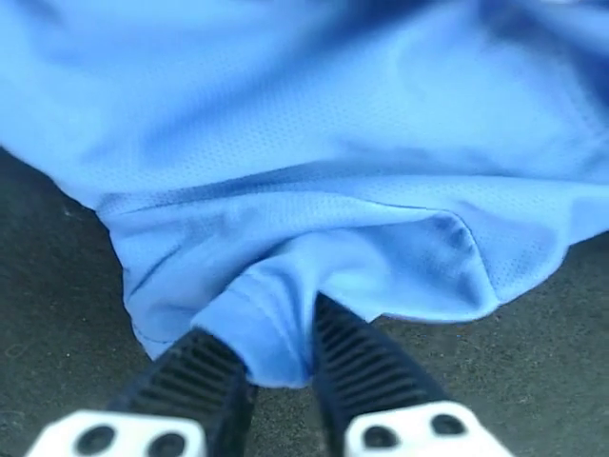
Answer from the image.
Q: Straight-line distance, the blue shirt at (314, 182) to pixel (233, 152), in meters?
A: around 0.025 m
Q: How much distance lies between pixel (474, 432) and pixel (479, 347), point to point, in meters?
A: around 0.104 m
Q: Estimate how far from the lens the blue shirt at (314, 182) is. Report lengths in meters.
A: around 0.125 m
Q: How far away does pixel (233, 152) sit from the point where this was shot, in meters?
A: around 0.117 m
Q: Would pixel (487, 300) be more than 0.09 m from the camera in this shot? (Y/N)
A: Y
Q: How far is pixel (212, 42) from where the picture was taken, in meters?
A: around 0.116 m
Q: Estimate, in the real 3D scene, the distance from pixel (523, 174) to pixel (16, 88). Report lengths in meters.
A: around 0.144 m
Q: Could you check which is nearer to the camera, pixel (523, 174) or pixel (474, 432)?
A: pixel (474, 432)
